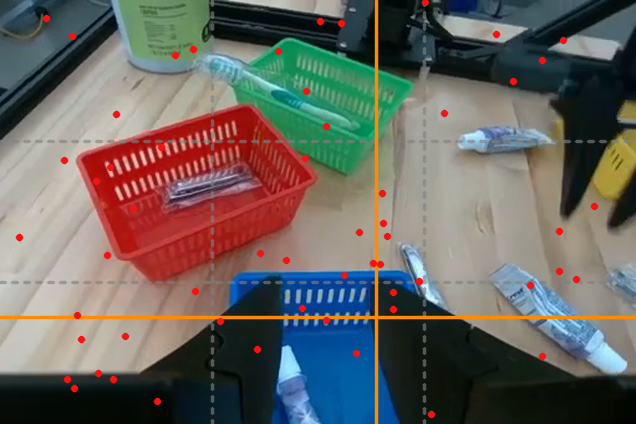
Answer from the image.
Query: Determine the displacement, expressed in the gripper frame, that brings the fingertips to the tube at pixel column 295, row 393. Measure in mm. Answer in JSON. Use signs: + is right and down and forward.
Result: {"right_mm": -8, "down_mm": 113, "forward_mm": 89}
